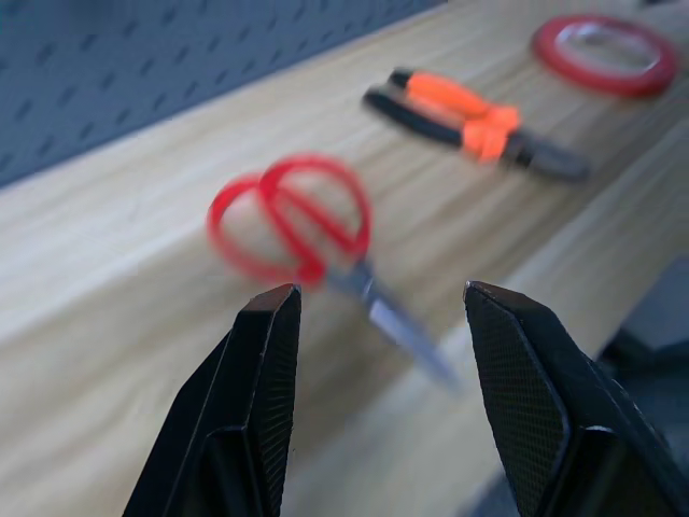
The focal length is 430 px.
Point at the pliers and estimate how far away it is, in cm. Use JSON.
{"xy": [426, 102], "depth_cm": 31.3}
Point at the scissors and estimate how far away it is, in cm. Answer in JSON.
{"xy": [357, 282], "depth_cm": 21.8}
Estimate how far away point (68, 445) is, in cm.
16.9
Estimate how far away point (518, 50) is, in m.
0.37
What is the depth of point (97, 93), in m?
0.26
